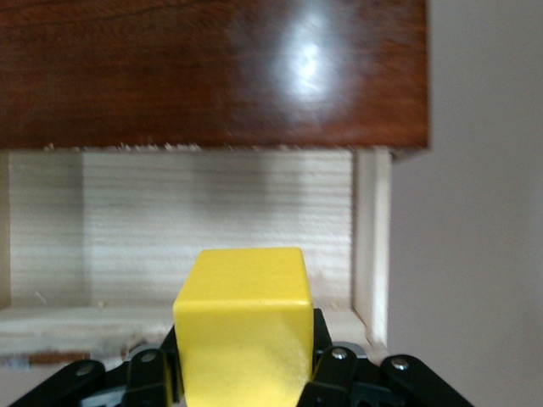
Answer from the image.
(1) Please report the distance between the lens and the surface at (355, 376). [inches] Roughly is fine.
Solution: 4
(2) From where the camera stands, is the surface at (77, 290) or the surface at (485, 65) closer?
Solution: surface at (77, 290)
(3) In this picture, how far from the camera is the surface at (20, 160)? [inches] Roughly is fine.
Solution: 11
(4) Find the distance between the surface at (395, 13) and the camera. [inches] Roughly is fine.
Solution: 7
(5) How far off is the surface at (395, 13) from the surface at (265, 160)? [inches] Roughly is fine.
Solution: 6
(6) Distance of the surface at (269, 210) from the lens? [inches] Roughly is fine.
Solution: 11
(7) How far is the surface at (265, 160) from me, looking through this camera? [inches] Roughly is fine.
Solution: 11
